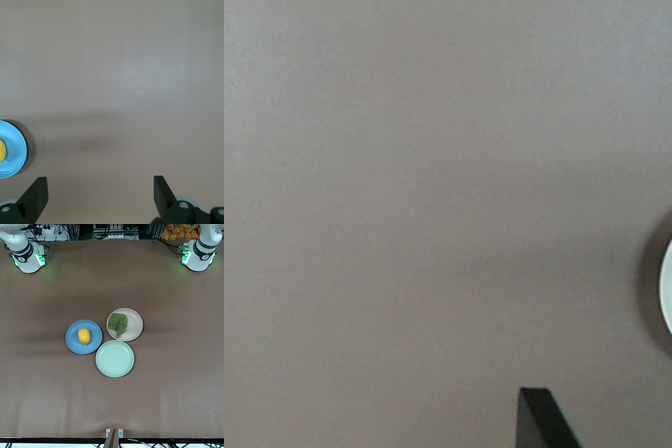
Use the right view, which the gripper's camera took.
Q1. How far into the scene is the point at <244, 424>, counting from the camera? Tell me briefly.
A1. About 64.3 centimeters.

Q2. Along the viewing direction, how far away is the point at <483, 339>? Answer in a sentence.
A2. The camera is 66.0 centimeters from the point at <483, 339>.

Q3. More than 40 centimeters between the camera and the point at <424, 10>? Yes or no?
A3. yes

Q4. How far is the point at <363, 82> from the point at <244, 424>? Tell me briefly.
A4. About 36.7 centimeters apart.

